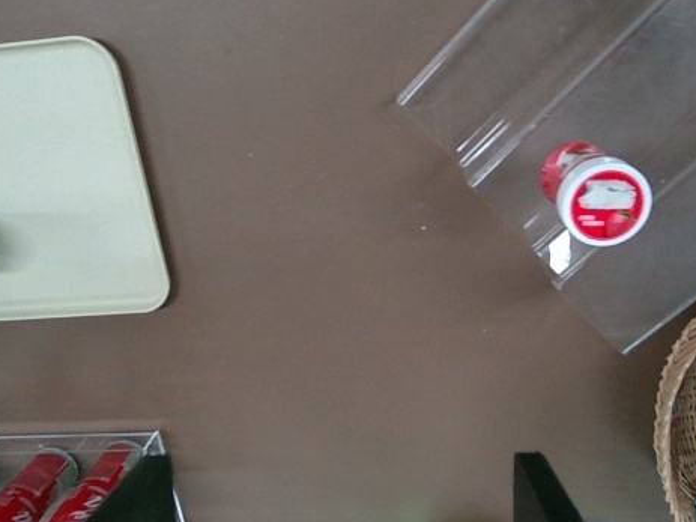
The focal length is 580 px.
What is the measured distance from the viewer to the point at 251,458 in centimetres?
67.3

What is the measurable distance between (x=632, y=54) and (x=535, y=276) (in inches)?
8.88

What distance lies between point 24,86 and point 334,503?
0.544m

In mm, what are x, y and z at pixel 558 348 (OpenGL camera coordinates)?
(214, -89, -577)

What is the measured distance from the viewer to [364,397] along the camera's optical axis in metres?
0.625

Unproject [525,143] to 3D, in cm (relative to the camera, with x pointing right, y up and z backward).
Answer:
(13.3, 8.8, -42.5)

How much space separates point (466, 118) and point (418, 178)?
0.226 feet

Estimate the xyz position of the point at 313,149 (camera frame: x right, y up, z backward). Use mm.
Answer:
(-31, 102, -534)

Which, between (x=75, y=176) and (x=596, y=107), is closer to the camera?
(x=596, y=107)

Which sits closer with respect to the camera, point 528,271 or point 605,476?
point 528,271

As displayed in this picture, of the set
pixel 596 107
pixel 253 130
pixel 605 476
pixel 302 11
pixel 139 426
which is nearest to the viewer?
pixel 596 107

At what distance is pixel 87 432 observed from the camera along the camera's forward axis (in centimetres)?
68.7

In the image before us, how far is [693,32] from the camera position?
383 mm

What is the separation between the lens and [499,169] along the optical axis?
1.422ft

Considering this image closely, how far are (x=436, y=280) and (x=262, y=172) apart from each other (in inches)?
7.74

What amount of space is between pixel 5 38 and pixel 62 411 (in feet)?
1.315

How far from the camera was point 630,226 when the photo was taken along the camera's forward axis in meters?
0.350

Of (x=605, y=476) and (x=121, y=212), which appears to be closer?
(x=121, y=212)

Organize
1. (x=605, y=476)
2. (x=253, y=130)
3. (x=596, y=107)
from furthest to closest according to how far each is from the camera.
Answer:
(x=605, y=476) → (x=253, y=130) → (x=596, y=107)

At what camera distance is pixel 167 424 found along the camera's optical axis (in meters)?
0.670

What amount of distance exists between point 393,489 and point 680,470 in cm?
30.5

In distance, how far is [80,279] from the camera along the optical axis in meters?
0.611

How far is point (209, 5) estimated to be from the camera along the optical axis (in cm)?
49.9
